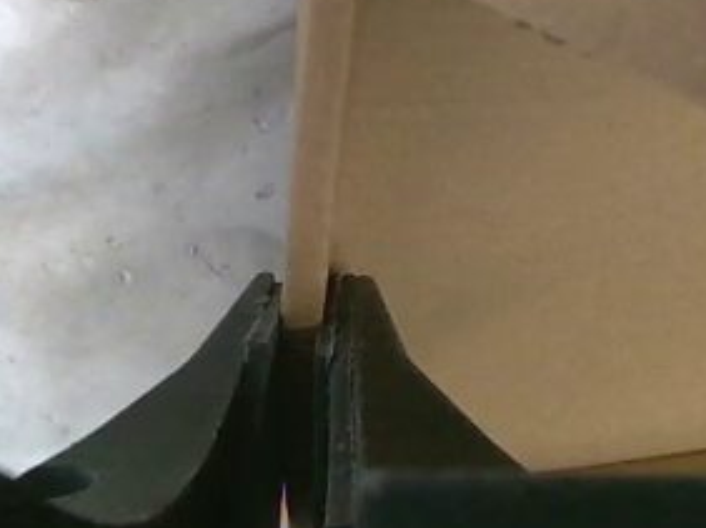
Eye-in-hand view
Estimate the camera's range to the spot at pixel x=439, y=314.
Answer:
17.1 centimeters
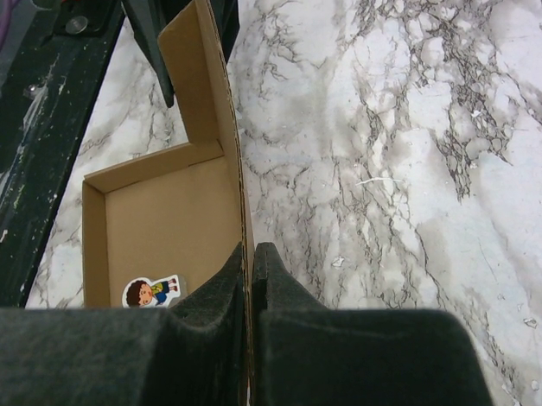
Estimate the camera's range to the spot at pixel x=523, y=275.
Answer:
25.8 centimeters
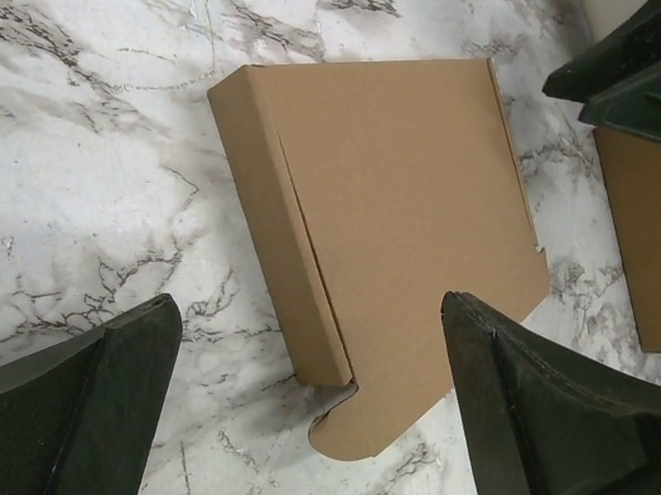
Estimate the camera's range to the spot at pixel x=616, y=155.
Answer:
52.9 centimeters
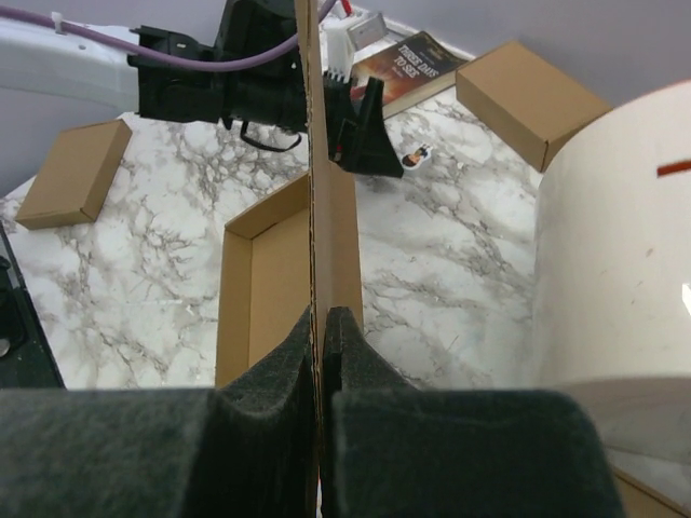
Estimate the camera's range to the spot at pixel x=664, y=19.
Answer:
43.3 centimeters
